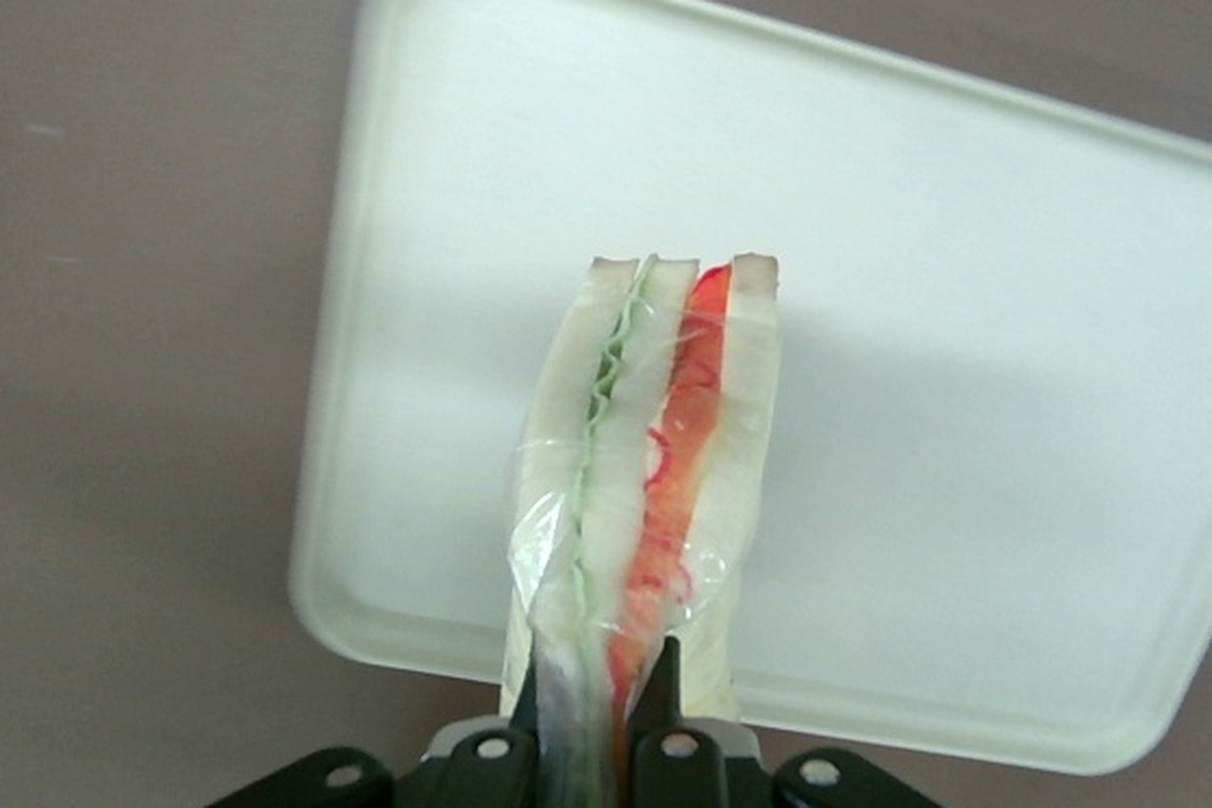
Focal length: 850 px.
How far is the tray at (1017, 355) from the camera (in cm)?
34.0
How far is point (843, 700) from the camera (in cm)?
36.6
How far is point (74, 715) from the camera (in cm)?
34.1
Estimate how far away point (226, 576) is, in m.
0.33
